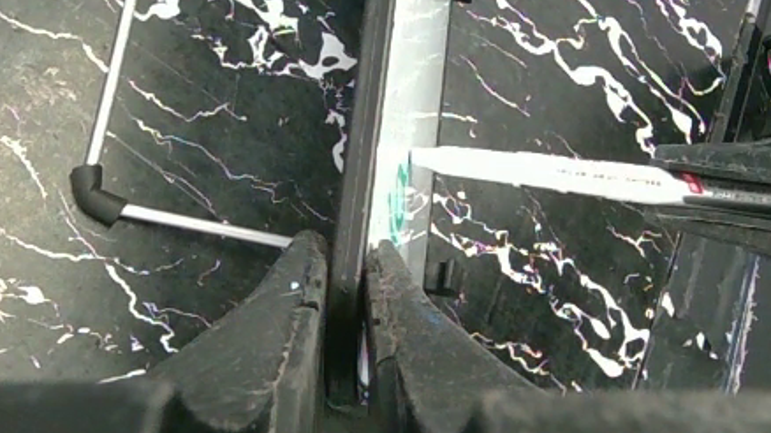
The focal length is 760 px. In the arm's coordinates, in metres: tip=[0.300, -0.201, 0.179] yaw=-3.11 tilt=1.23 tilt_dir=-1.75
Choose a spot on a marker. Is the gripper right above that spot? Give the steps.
Marker: at (615, 180)
Where the gripper would land: (124, 318)
Gap right in the picture ≈ 0.088 m
Gap up in the picture ≈ 0.028 m
Picture right, in the arm's axes = (cos(yaw), sin(yaw)) = (cos(-3.11), sin(-3.11)) = (-1.000, -0.032)
Picture up, in the arm's axes = (-sin(yaw), cos(yaw)) = (0.032, -1.000)
Move = gap right * picture right + gap up * picture up = 0.088 * (-1.000, -0.032) + 0.028 * (0.032, -1.000) = (-0.087, -0.031) m
Target = tip + move = (0.300, -0.201) + (-0.087, -0.031) = (0.213, -0.232) m
Distance to move = sqrt((-0.087)^2 + (-0.031)^2) = 0.092 m
Lined up (within 0.02 m)? 0.092 >= 0.02, so no
